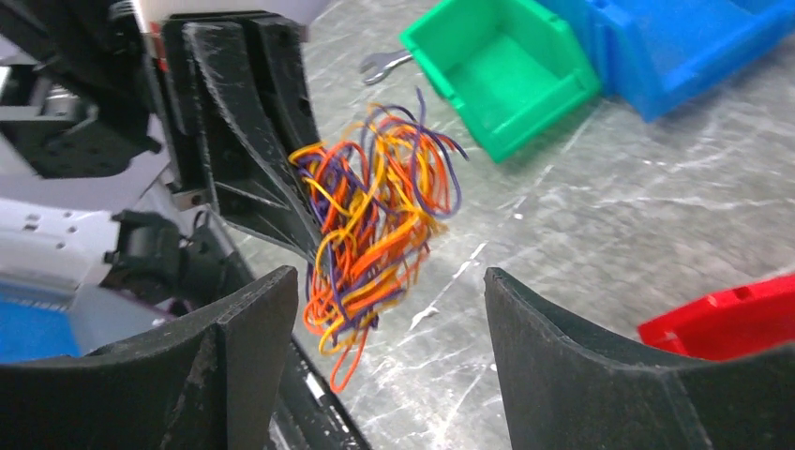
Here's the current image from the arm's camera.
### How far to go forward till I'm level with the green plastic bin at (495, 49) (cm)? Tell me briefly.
38.7 cm along the approach axis.

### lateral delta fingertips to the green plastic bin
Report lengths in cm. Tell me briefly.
Maybe 11.2 cm to the right.

